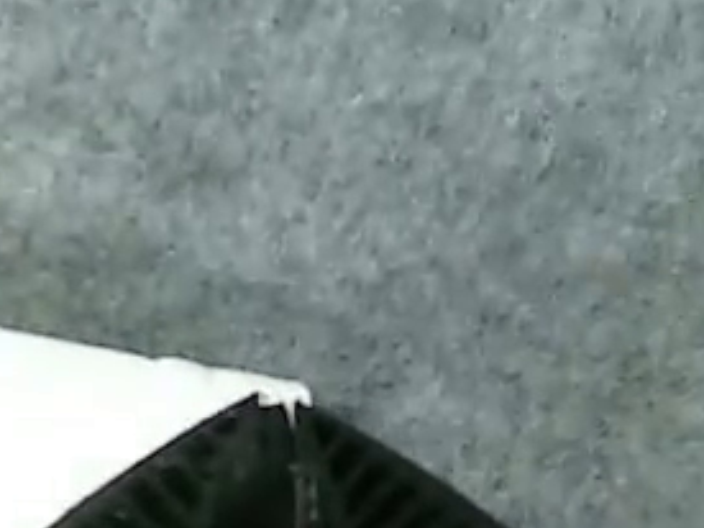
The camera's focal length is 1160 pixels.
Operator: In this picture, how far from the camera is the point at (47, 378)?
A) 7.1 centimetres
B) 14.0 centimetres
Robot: B
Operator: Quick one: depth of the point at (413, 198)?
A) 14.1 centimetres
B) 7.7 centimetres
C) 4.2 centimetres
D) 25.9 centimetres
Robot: A
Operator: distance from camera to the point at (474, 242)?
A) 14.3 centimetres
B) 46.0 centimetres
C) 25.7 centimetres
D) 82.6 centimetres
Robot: A
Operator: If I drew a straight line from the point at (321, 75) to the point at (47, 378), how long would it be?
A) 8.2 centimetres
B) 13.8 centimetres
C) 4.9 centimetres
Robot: C
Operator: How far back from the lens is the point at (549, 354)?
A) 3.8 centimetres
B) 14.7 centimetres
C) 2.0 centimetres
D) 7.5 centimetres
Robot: B
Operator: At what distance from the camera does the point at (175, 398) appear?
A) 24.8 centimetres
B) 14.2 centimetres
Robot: B
